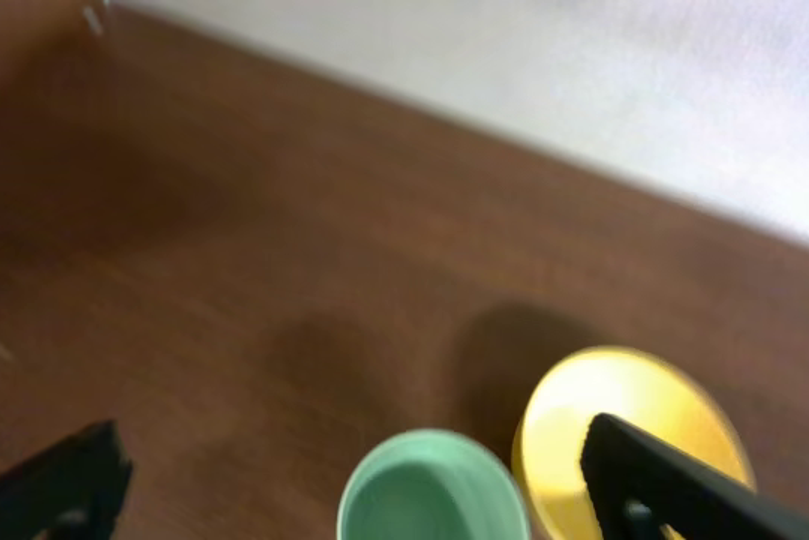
Is the yellow bowl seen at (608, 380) less than 100 millimeters from where the fingers end?
[A] Yes
[B] No
Answer: B
